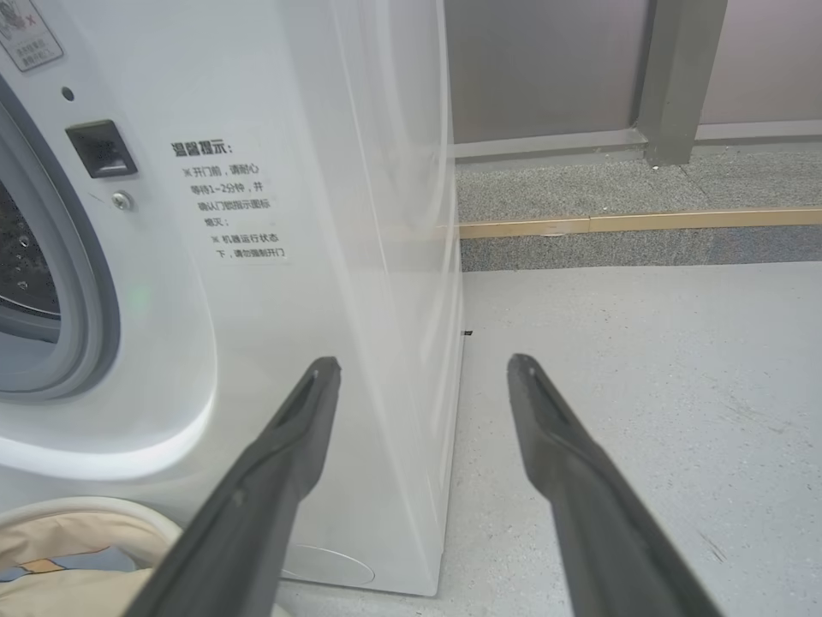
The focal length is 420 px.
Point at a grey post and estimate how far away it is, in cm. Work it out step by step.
Pixel: (687, 28)
Endpoints: (644, 76), (707, 85)
Apparent size = sqrt((707 - 644)^2 + (85 - 76)^2) = 64 px
Physical size ≈ 13.6 cm
Depth = focal length * physical size / apparent size = 420 * 13.6 / 64 = 89.2 cm
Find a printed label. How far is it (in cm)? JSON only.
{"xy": [39, 41], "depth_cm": 14.7}
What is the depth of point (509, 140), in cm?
108.7
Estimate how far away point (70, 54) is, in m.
0.149
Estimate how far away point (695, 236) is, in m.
0.834
